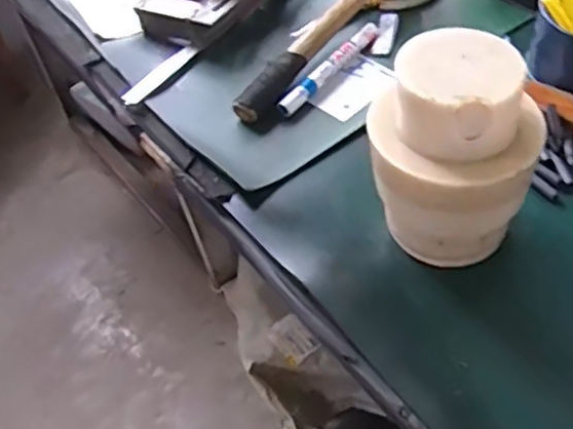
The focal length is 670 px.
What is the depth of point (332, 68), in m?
0.639
